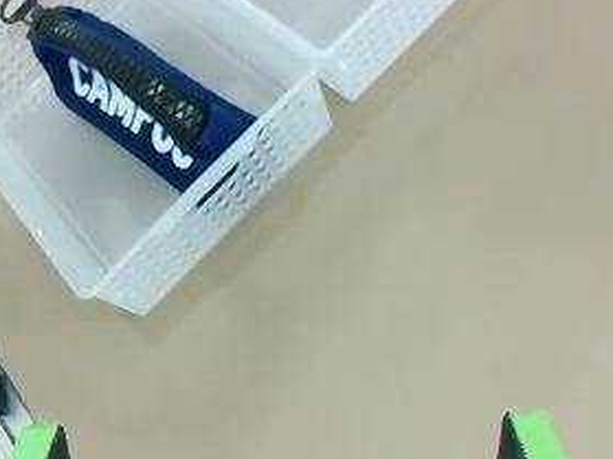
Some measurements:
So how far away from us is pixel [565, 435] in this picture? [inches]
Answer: 16.9
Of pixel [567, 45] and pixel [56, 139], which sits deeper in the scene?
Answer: pixel [56, 139]
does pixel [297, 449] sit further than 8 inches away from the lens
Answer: Yes.
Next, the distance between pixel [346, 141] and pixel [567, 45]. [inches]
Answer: 6.8
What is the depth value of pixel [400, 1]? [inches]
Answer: 20.4
